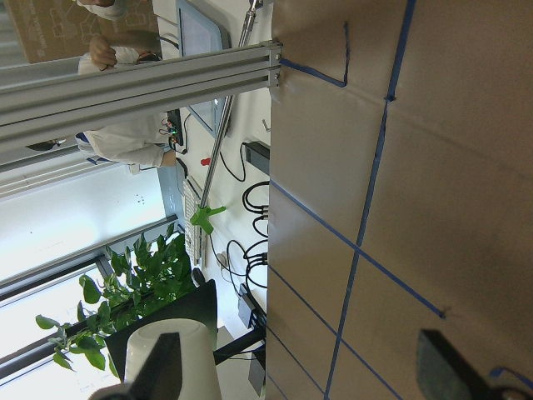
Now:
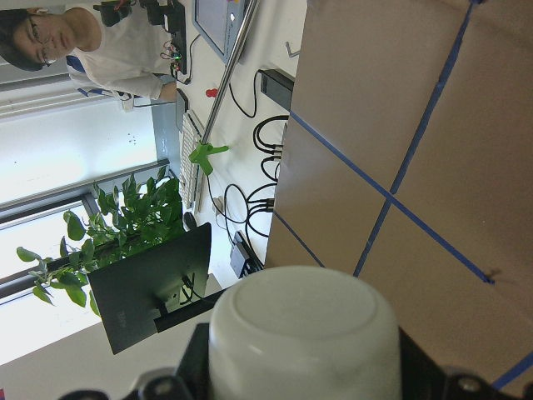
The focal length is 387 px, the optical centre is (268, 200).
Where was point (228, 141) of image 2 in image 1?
[225, 202]
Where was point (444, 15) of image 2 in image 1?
[369, 108]
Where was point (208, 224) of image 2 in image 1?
[212, 281]
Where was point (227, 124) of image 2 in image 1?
[222, 187]
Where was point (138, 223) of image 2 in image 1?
[151, 281]
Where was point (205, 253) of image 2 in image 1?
[213, 309]
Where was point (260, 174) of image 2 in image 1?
[253, 232]
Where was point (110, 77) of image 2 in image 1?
[115, 151]
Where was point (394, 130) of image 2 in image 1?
[350, 194]
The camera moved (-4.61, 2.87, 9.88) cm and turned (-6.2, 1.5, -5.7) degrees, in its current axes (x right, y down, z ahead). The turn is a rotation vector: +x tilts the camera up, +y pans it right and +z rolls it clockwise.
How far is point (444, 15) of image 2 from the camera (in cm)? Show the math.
Same point in image 1: (369, 108)
Lens distortion: small
Without the rotation = (369, 108) rotated by (6.2, -1.5, 5.7) degrees = (372, 74)
Disparity in x = 372 − 444 = -72 px
Pixels from centre = 372 − 268 = 104 px
Depth = (focal length × move right − pixels from centre × move ahead) / disparity = (387 × (-4.61) − 104 × 9.88) / (-72) = (-1784.07 − 1027.52) / (-72) = -2811.59 / (-72) = 39.0 cm
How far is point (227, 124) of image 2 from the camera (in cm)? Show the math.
Same point in image 1: (222, 187)
Lens distortion: small
Without the rotation = (222, 187) rotated by (6.2, -1.5, 5.7) degrees = (215, 140)
Disparity in y = 140 − 124 = 16 px
Pixels from centre = 140 − 200 = -60 px
Depth = (focal length × move down − pixels from centre × move ahead) / disparity = (387 × 2.87 − (-60) × 9.88) / 16 = (1110.69 − (-592.8)) / 16 = 1703.49 / 16 = 106.5 cm
